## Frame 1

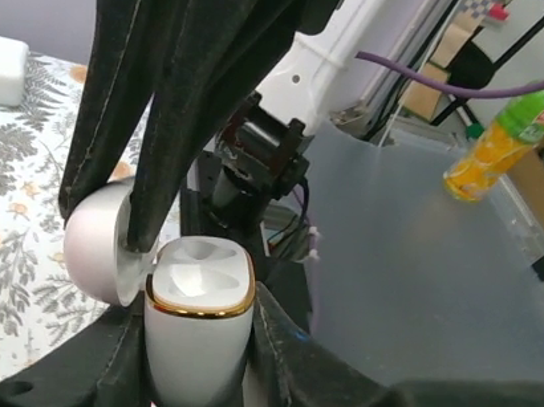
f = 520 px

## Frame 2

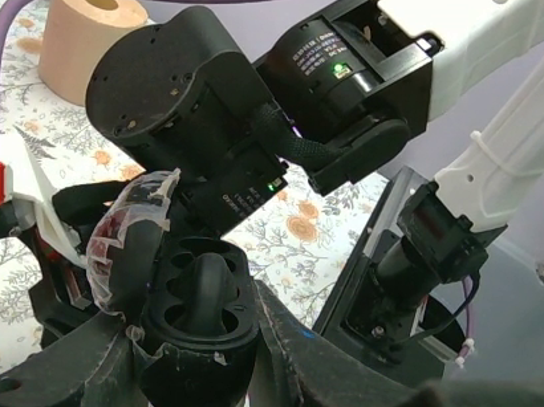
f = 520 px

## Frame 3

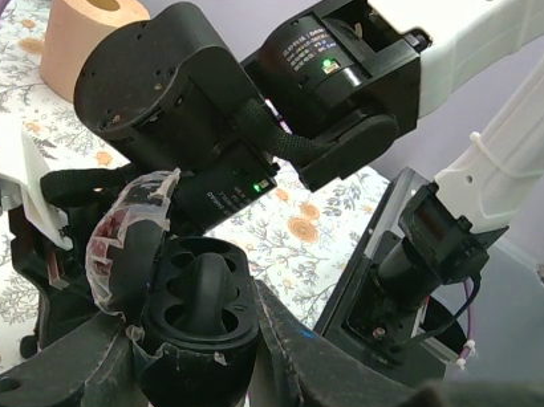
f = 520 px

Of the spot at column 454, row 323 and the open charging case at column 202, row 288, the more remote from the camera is the spot at column 454, row 323.
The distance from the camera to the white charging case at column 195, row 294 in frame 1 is 10.6 cm.
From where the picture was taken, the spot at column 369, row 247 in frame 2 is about 64.9 cm away.
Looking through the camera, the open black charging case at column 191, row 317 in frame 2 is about 9.7 cm away.
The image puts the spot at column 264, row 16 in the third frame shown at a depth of 80.5 cm.
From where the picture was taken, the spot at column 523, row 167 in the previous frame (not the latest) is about 45.3 cm away.
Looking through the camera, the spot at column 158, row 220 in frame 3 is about 11.4 cm away.
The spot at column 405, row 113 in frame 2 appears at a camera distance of 27.3 cm.
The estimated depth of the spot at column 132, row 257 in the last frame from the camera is 10.5 cm.
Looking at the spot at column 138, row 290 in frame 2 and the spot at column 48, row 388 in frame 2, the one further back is the spot at column 138, row 290 in frame 2.
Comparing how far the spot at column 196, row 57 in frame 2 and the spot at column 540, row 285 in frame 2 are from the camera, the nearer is the spot at column 196, row 57 in frame 2.
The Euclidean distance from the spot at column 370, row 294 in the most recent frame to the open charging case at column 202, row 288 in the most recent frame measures 48.9 cm.
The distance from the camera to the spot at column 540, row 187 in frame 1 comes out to 205.5 cm.
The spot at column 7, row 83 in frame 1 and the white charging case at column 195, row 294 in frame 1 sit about 52.8 cm from each other.
